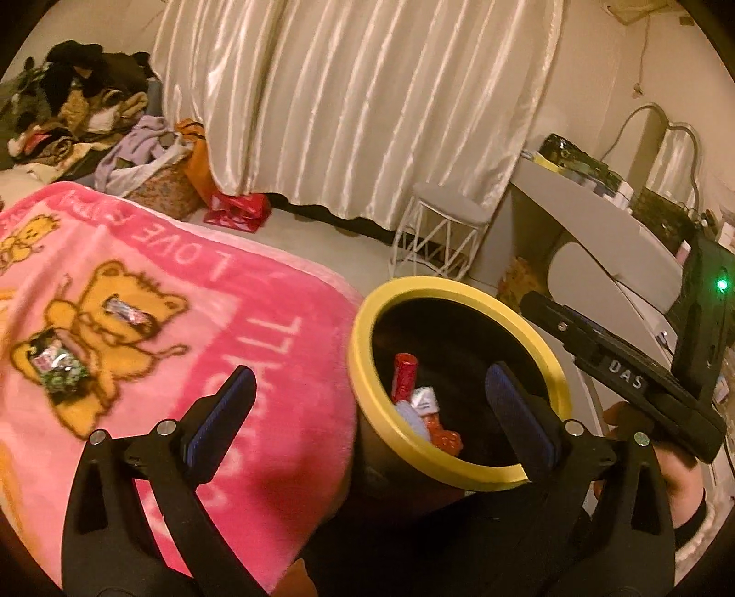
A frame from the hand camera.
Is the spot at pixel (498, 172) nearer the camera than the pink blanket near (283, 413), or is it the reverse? pink blanket near (283, 413)
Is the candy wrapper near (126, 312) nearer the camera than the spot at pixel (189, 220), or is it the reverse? candy wrapper near (126, 312)
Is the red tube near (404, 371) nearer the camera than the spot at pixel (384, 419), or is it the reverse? spot at pixel (384, 419)
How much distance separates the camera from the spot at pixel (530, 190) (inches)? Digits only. 37.8
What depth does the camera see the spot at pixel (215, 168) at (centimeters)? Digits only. 115.6
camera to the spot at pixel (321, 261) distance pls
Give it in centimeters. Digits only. 129.5
